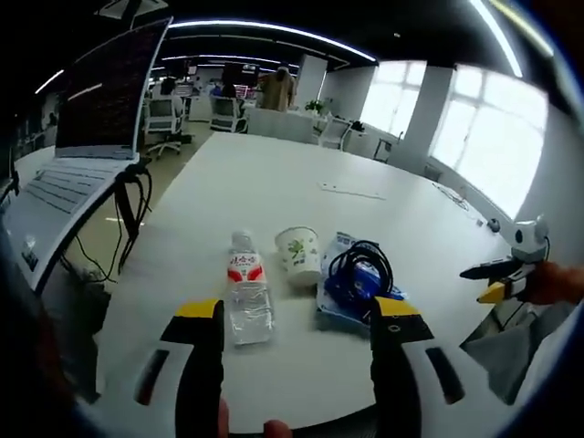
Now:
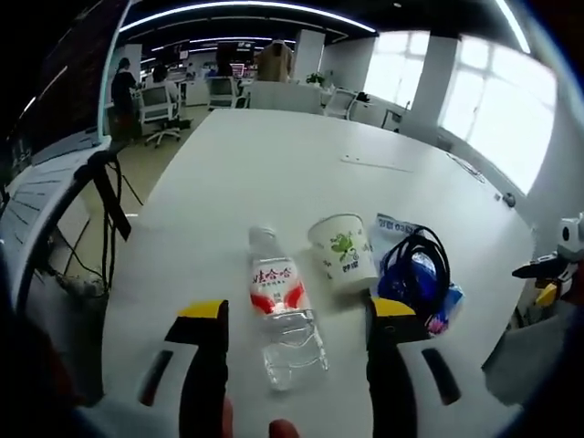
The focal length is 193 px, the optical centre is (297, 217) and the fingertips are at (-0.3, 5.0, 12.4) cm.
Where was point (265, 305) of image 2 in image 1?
[235, 276]
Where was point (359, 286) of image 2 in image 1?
[306, 278]
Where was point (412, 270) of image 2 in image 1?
[355, 274]
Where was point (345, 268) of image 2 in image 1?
[295, 263]
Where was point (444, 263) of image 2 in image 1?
[388, 272]
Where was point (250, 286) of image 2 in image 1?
[228, 267]
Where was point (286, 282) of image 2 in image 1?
[251, 265]
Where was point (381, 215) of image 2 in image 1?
[340, 233]
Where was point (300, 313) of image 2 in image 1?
[259, 287]
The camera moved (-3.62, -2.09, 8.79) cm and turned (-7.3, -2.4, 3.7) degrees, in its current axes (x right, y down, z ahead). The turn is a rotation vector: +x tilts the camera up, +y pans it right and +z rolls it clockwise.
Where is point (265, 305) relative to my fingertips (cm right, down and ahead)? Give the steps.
Same point in image 1: (235, 276)
Lens distortion: small
Without the rotation = (235, 276) rotated by (7.3, 2.4, -3.7) degrees = (249, 253)
Shift in y = 253 - 305 = -52 px
Pixels from centre = 253 - 217 = 36 px
Depth = (focal length * move down - pixels from centre * move ahead) / shift = (193 * (-2.09) - 36 * 8.79) / (-52) = (-403.37 - 316.44) / (-52) = -719.81 / (-52) = 13.8 cm
Right of the camera ≈ -2.5 cm
Down from the camera ≈ 6.8 cm
Offset = (right, down, depth) - fingertips = (-2.5, 6.8, 13.8) - (-0.3, 5.0, 12.4) = (-2.2, 1.8, 1.4) cm
Between the fingers? maybe
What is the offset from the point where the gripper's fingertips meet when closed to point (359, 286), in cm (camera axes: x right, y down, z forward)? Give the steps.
Same point in image 1: (306, 278)
Lens distortion: too large to triangulate
Estimated depth ≈ 18.7 cm
Right of the camera ≈ 6.5 cm
Down from the camera ≈ 7.2 cm
Offset = (right, down, depth) - fingertips = (6.5, 7.2, 18.7) - (-0.3, 5.0, 12.4) = (6.8, 2.2, 6.3) cm
Between the fingers? no
